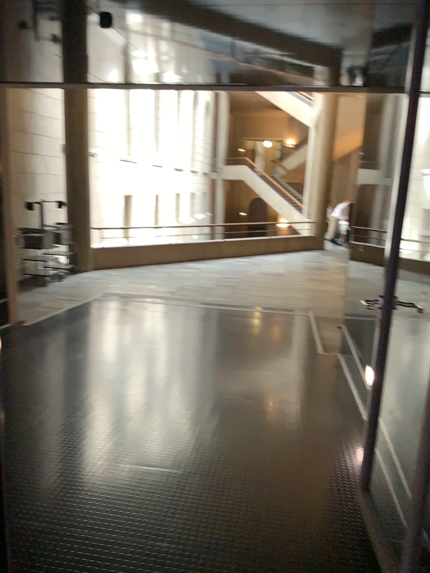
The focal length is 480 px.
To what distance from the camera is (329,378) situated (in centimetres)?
427

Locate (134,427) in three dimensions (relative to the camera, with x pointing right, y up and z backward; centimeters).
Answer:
(-56, -98, -327)

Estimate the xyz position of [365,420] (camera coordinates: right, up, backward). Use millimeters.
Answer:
(741, -676, -2369)

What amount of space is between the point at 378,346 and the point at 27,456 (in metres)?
2.10

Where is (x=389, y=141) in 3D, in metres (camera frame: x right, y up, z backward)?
(1.29, 1.07, -3.54)

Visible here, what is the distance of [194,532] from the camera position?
224 cm

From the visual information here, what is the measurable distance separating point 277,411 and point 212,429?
1.90 feet

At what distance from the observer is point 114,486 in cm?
258

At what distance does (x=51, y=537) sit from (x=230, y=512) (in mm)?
852

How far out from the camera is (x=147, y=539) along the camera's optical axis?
218 centimetres

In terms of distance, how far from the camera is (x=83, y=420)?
3355mm

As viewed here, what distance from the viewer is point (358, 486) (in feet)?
8.34

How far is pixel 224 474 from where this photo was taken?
2.74 meters

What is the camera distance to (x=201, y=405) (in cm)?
364

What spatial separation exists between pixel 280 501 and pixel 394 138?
2.57 metres

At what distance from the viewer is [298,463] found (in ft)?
9.51
